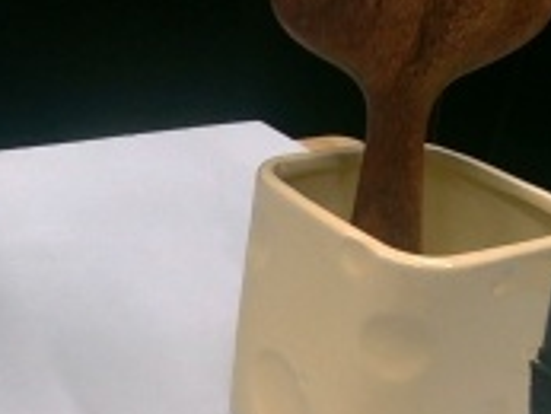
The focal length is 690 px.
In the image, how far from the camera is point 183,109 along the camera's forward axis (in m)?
0.881

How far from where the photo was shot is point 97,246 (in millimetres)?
393

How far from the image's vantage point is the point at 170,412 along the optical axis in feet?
0.899

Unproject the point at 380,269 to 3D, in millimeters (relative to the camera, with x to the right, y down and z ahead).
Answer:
(26, 16, 182)

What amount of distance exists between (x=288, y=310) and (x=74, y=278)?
0.182 metres

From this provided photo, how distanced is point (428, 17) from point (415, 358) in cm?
9.6

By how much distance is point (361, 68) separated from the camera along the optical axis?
8.35 inches

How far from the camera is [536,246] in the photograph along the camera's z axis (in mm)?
196

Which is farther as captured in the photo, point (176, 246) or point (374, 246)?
point (176, 246)

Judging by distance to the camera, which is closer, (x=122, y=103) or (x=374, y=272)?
(x=374, y=272)

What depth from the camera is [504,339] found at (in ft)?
0.668

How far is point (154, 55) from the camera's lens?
82.3 centimetres

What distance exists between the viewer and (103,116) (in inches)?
31.78

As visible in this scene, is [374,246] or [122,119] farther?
[122,119]

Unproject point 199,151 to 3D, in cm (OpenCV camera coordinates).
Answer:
(-6.2, -4.4, 55.4)

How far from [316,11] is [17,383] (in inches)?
7.45

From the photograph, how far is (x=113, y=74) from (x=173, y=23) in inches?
3.79

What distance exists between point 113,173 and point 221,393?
248 mm

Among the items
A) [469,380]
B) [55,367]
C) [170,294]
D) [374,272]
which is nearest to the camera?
[374,272]

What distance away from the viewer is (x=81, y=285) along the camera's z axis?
1.157 feet

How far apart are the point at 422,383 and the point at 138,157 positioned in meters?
0.376

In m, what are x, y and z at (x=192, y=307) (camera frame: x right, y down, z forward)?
(-0.043, 0.051, 0.348)

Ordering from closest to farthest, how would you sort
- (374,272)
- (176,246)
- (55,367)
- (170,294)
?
(374,272) → (55,367) → (170,294) → (176,246)
